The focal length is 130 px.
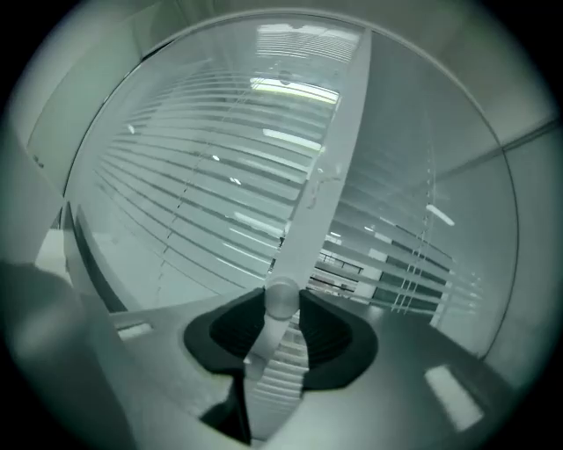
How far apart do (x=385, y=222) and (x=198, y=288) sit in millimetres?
240

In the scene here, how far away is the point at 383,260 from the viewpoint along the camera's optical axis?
0.429ft

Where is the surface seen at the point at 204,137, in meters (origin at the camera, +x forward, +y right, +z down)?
(0.162, -0.117, -0.129)

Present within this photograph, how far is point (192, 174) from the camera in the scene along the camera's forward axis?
0.157 metres

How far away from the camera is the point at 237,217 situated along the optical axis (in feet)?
0.478

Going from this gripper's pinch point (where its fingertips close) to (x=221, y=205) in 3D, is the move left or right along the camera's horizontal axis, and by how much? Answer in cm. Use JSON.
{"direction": "left", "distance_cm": 6.5}

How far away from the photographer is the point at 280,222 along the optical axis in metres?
0.142

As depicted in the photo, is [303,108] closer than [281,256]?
No

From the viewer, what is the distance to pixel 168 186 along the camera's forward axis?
15.8 centimetres

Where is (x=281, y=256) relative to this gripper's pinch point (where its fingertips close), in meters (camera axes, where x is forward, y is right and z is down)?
(0.011, 0.007, -0.023)

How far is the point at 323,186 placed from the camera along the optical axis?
122mm

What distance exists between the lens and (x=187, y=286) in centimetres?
13.7

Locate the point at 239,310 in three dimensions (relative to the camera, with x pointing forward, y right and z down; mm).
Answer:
(72, -27, 55)

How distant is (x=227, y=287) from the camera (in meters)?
0.136

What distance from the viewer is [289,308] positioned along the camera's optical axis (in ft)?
0.333

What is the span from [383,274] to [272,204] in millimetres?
157

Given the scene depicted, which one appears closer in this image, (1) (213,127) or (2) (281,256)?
(2) (281,256)

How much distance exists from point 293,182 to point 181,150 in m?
0.186

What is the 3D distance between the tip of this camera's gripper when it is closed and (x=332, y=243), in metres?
0.074

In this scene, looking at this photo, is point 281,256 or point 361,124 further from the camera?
point 361,124

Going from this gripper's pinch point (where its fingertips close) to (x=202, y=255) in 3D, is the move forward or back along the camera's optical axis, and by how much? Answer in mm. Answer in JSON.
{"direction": "forward", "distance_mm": 36}

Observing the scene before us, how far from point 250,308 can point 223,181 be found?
14.0 centimetres

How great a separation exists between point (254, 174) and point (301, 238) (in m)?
0.092

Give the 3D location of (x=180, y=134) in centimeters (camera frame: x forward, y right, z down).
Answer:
(16.8, -17.4, -15.1)

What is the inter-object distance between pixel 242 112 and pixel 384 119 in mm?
229
